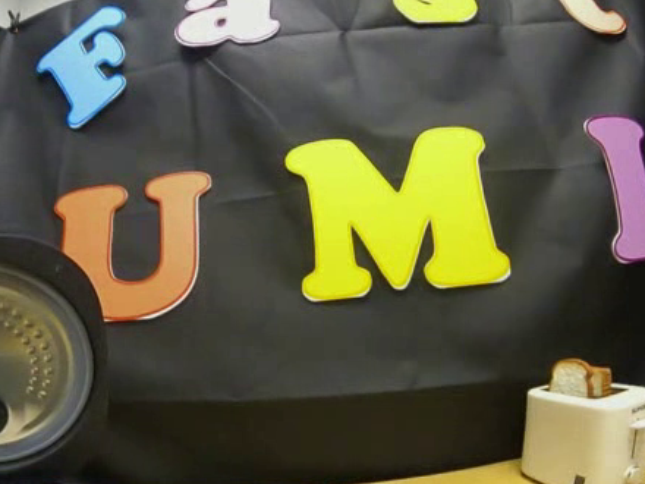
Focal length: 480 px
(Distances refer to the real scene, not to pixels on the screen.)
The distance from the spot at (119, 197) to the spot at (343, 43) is 22 inches.
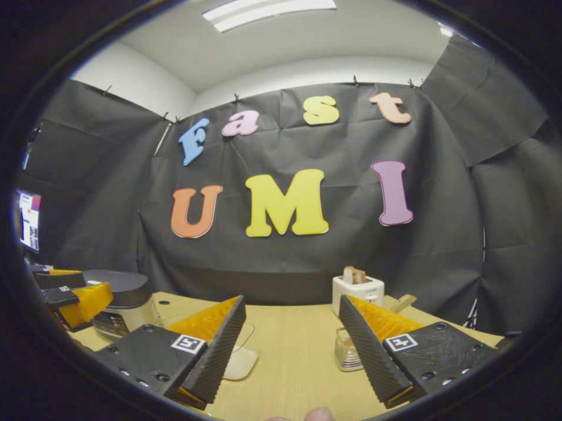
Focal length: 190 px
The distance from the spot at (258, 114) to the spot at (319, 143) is 19 inches.
